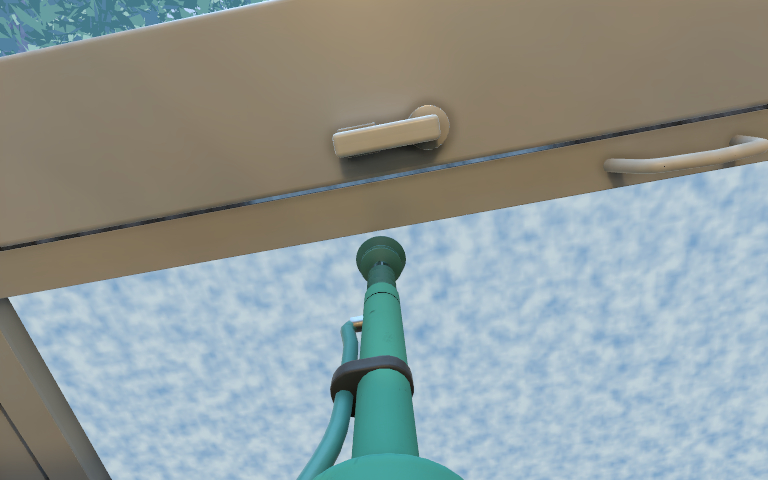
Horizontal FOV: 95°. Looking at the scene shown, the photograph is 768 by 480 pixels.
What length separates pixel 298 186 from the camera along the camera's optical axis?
0.229 meters

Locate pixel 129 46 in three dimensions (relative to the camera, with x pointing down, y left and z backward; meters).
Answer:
(-0.112, 0.148, -0.203)

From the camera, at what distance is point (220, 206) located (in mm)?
259

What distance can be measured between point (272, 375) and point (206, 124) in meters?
0.208

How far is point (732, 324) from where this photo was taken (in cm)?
29.3

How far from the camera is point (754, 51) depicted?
20.8 cm

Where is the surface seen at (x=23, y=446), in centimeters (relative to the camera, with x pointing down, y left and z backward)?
(17.9, 31.2, -30.3)

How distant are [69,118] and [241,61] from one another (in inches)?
4.47

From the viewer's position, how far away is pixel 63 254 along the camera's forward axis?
250 mm

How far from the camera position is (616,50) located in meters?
0.207

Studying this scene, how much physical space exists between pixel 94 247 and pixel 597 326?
1.287 feet

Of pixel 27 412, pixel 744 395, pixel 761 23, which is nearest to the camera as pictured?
pixel 761 23

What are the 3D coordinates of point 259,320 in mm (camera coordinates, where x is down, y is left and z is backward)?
(66, 102, -286)

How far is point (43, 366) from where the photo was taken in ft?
0.964

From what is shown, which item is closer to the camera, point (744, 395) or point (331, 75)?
point (331, 75)

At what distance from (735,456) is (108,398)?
588 mm

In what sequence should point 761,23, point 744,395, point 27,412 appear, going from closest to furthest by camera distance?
point 761,23 < point 27,412 < point 744,395

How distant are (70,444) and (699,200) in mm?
550

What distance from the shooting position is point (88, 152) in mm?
221

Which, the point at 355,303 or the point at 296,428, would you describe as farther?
the point at 296,428

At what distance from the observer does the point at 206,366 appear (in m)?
0.299

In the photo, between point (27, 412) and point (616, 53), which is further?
point (27, 412)

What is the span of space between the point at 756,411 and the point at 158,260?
1.738 ft
